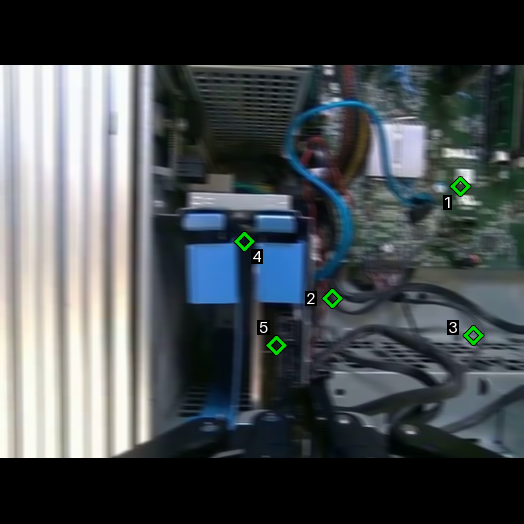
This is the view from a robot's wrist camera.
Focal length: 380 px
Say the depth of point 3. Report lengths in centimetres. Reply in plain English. That's 31.4 cm.
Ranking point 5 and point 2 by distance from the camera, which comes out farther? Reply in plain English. The farther one is point 2.
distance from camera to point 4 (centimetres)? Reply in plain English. The depth is 17.8 cm.
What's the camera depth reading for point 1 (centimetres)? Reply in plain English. It's about 30.6 cm away.
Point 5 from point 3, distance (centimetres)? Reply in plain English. Close to 22.2 cm.
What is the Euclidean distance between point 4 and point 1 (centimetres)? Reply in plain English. The distance is about 21.7 cm.
